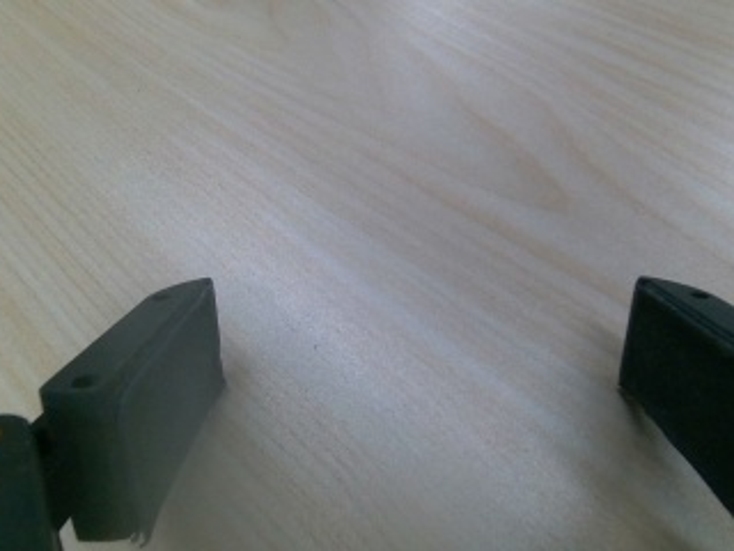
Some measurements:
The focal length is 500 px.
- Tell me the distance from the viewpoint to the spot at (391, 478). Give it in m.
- It's about 0.093 metres away.
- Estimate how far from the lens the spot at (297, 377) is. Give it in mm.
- Roughly 103 millimetres.
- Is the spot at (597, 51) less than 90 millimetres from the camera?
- no
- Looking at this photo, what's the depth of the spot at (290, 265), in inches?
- 4.6 inches or so.
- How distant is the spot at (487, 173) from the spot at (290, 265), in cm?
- ~5.5 centimetres
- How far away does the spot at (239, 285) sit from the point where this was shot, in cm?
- 11.4 centimetres or so.
